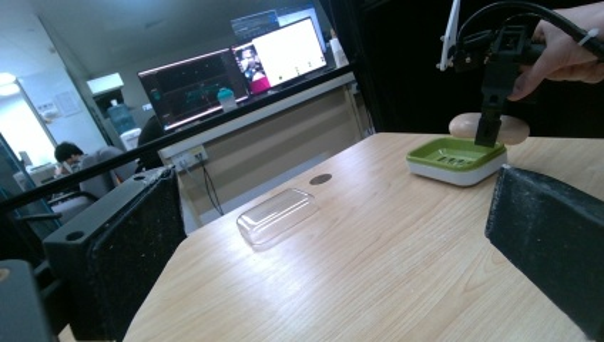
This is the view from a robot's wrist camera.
| distance from camera to pixel (262, 140) | 1.61 m. |
| 3D distance between pixel (262, 140) and pixel (161, 96) | 0.53 m. |
| pixel (23, 200) z-depth | 0.91 m. |
| closer: pixel (42, 147) or pixel (170, 116) | Pixel (170, 116). |
| pixel (536, 24) camera depth | 0.34 m. |
